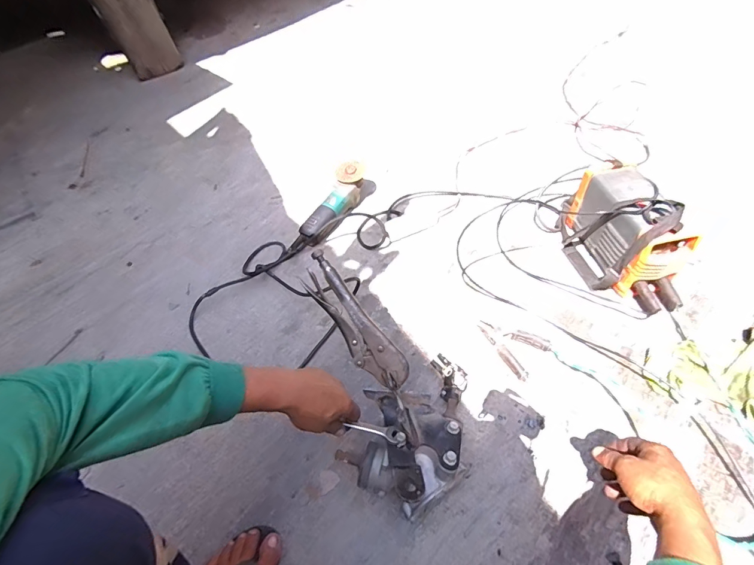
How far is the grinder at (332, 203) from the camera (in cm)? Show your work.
Opposite edges: (361, 162), (309, 244)
True size across the line of sight ≈ 25.9 cm
Size in pixels = √((361 - 309)² + (244 - 162)²) = 97 px
Focal length ≈ 380 px
Depth = focal length · true size / size in pixels = 380 · 25.9 / 97 = 101.5 cm
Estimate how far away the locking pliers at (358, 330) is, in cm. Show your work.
Opposite edges: (311, 256), (408, 378)
True size across the line of sight ≈ 21.3 cm
Size in pixels = √((408 - 311)² + (378 - 256)²) = 156 px
Depth = focal length · true size / size in pixels = 380 · 21.3 / 156 = 51.9 cm
